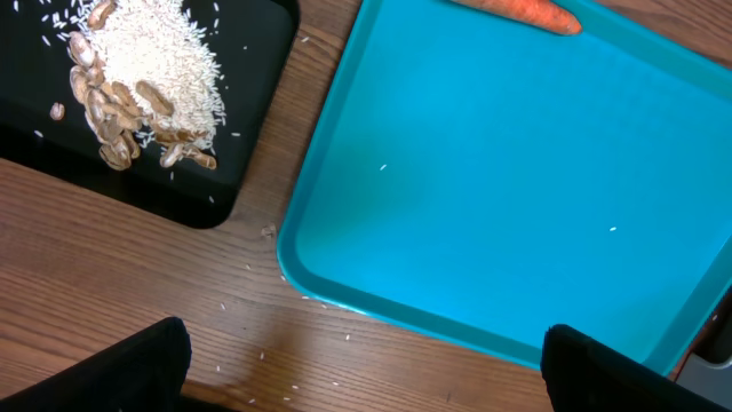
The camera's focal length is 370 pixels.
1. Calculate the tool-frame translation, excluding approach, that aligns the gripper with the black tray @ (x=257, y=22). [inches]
Left by 3.2 inches, up by 2.9 inches
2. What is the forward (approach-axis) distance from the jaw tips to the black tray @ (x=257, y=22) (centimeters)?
23.8 centimeters
